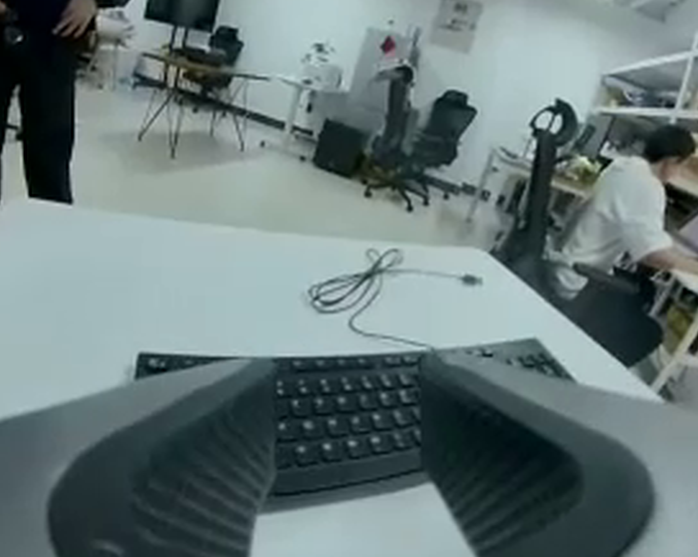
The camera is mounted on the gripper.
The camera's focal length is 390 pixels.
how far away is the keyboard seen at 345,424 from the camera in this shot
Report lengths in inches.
Estimated at 12in.
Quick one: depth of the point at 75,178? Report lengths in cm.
197cm or so.
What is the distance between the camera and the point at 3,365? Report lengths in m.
I'd say 0.25m.
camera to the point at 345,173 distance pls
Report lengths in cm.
It's roughly 344cm from the lens.
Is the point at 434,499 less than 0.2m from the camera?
nope
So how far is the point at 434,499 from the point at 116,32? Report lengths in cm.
About 511cm apart.
